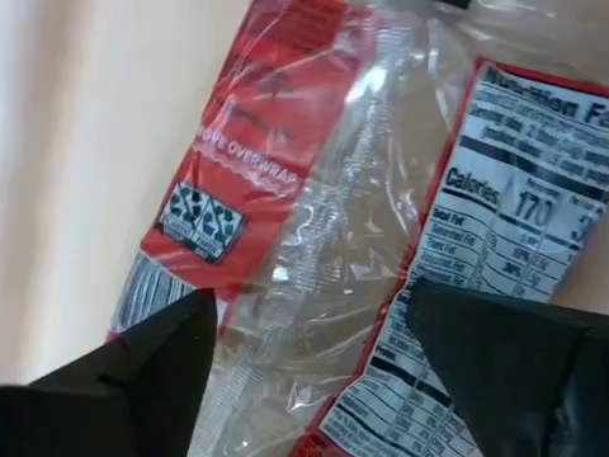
Operator: Report the depth difference of the point at (53,117) with respect to the popcorn bag at (376,241). Measure in inches. No need to be exact. Digits only.
Robot: 1
Operator: Report the depth difference of the point at (52,222) with respect to the point at (589,359). Measure in inches. No need to be exact. Digits only.
Robot: 3
Operator: Report the depth difference of the point at (67,284) with respect to the point at (325,363). Measure in inches. No need to be exact. Digits only.
Robot: 1
Operator: In this picture, how far from the camera is the point at (102,27)? Measure in inches. No need to be exact. Digits only.
Robot: 5
Operator: Work out how far the point at (203,217) is from the camera's viewpoint. Measure in inches. No need to be exact. Digits only.
Robot: 5
Operator: The point at (102,27) from the popcorn bag at (376,241), distance? Measure in inches. No need to be exact. Digits only.
Robot: 4
